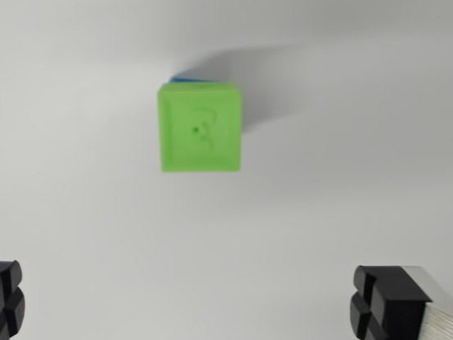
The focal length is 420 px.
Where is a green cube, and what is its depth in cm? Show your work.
Pixel: (200, 113)
Edge pixels: (159, 127), (241, 127)
Span in pixels = 241 - 159 = 82 px
True span ≈ 5.4 cm
Depth = focal length × true span / span in pixels = 420 × 5.4 / 82 = 27.7 cm
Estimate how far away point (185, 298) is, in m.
0.432
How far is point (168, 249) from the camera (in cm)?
41.6
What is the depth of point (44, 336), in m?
0.449
